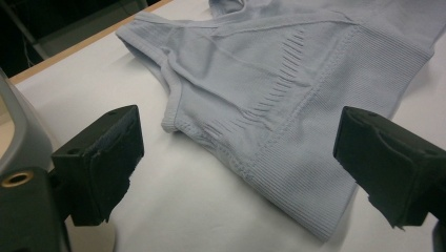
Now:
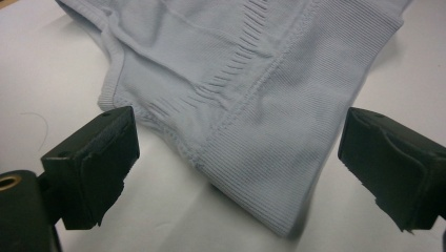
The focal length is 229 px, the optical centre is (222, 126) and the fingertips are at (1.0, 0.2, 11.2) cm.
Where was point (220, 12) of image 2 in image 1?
[262, 49]
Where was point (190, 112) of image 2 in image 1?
[240, 132]
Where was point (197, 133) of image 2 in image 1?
[247, 150]
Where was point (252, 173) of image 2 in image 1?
[296, 184]
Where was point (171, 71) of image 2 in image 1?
[222, 99]
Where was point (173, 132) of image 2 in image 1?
[225, 149]
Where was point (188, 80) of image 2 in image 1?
[237, 106]
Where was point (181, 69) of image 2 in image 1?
[230, 97]
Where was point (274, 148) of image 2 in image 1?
[314, 163]
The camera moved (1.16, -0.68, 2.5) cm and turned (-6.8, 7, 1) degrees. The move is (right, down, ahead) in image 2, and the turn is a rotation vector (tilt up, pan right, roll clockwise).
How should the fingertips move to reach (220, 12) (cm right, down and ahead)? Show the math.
In image 1: (262, 49)
Lens distortion: small
Without the rotation = (262, 49) rotated by (6.8, -7, -1) degrees = (233, 18)
Shift in x = 233 − 220 = 13 px
Pixels from centre = 233 − 222 = 11 px
Depth = (focal length × move right − pixels from centre × move ahead) / shift = (229 × 1.16 − 11 × 2.5) / 13 = (265.64 − 27.5) / 13 = 238.14 / 13 = 18.3 cm
Right of the camera = (x − centre x) × depth / focal length = (220 − 222) × 18.3 / 229 = -0.2 cm
Down from the camera = (y − centre y) × depth / focal length = (12 − 126) × 18.3 / 229 = -9.1 cm
From the fingertips = (right, down, depth) − fingertips = (-0.2, -9.1, 18.3) − (1.0, 0.2, 11.2) = (-1.2, -9.3, 7.1) cm
Would closing now pinch that exact spot? no
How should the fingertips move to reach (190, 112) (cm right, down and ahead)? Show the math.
In image 1: (240, 132)
Lens distortion: small
Without the rotation = (240, 132) rotated by (6.8, -7, -1) degrees = (212, 105)
Shift in x = 212 − 190 = 22 px
Pixels from centre = 212 − 222 = -10 px
Depth = (focal length × move right − pixels from centre × move ahead) / shift = (229 × 1.16 − (-10) × 2.5) / 22 = (265.64 − (-25)) / 22 = 290.64 / 22 = 13.2 cm
Right of the camera = (x − centre x) × depth / focal length = (190 − 222) × 13.2 / 229 = -1.8 cm
Down from the camera = (y − centre y) × depth / focal length = (112 − 126) × 13.2 / 229 = -0.8 cm
From the fingertips = (right, down, depth) − fingertips = (-1.8, -0.8, 13.2) − (1.0, 0.2, 11.2) = (-2.8, -1.0, 2.0) cm
Would closing now pinch that exact spot? no
